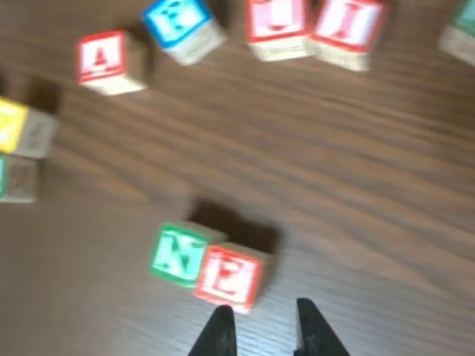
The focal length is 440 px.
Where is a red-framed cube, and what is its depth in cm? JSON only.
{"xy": [278, 6], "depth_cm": 23.8}
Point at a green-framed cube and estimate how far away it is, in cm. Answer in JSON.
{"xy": [185, 238], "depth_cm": 24.2}
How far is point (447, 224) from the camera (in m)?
0.23
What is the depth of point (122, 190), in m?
0.29
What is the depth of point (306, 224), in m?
0.26
